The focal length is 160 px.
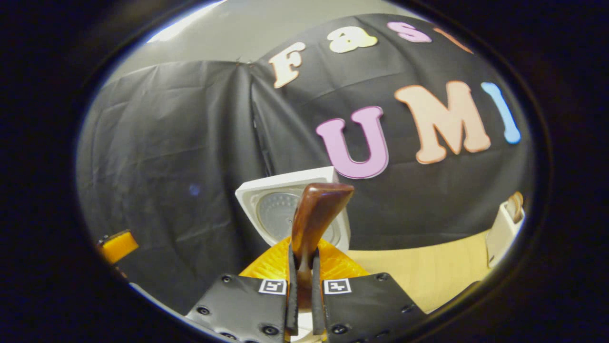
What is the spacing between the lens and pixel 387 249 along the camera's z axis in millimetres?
541

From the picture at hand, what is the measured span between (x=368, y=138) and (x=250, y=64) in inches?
34.87

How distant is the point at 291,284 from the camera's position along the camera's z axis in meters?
0.066

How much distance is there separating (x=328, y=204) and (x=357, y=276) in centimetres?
5.9

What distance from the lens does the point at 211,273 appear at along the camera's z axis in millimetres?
573

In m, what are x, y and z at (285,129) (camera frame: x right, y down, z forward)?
(-0.098, -0.258, 0.724)

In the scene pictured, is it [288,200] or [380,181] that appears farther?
[380,181]

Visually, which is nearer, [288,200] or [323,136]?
[288,200]

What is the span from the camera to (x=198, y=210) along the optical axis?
640 mm

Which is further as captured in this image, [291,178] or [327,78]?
[327,78]

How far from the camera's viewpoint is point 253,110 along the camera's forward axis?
0.716m

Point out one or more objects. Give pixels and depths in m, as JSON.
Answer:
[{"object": "dark brown wooden spoon", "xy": [315, 214], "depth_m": 0.085}, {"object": "lid", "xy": [279, 209], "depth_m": 0.296}]

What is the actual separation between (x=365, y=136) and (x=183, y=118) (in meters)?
0.920

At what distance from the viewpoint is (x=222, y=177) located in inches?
28.54

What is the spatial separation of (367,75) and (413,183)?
0.507 metres

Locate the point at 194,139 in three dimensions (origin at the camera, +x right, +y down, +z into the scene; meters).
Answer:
(-0.613, -0.225, 0.662)

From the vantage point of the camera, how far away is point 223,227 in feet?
2.269

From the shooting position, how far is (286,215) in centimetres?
29.5
